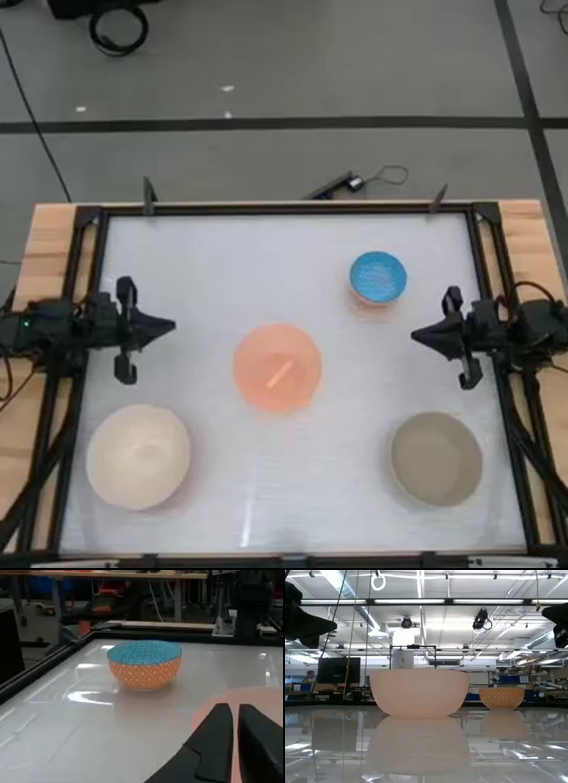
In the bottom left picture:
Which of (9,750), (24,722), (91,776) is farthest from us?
(24,722)

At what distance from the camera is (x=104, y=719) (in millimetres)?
496

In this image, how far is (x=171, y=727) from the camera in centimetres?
45.6

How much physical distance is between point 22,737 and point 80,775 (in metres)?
0.125

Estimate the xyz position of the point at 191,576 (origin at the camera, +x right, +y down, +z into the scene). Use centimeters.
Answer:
(43.7, -87.1, 281.1)

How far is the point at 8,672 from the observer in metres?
3.038

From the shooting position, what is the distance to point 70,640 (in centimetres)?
79.8

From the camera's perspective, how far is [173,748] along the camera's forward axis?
0.413 m

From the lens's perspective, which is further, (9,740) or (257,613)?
(257,613)

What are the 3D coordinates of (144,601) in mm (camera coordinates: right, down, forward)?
(39, -814, 3630)

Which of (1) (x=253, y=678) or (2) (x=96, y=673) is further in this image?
(2) (x=96, y=673)

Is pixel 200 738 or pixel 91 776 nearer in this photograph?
pixel 200 738

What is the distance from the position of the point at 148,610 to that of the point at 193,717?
3.301 metres

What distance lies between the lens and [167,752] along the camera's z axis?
1.324 ft

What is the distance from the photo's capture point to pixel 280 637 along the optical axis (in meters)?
0.728

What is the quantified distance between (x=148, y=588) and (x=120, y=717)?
10.899 ft

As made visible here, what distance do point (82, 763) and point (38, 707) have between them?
0.177 m

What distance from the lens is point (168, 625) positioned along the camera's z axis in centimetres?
92.6

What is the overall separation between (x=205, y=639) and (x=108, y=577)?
2480 mm

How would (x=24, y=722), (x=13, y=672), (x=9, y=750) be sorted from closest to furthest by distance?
(x=9, y=750), (x=24, y=722), (x=13, y=672)

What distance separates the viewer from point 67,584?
12.705 ft

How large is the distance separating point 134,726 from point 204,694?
13.9cm

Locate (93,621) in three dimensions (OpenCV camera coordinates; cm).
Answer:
(-42.1, -50.7, 313.8)
